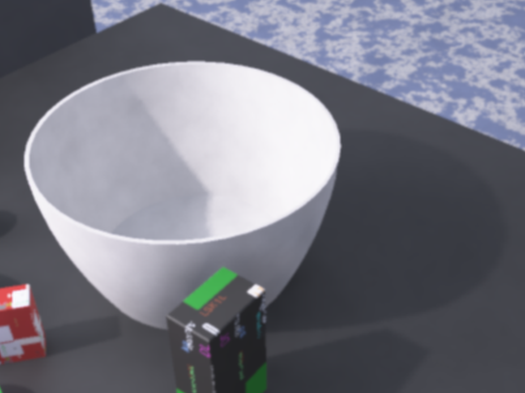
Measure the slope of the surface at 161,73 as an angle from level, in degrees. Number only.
85
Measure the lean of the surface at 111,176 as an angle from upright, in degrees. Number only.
19
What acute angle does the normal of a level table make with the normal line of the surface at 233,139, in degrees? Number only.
73
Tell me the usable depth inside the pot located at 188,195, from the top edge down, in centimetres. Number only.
11.6
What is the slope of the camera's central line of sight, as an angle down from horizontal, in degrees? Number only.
39
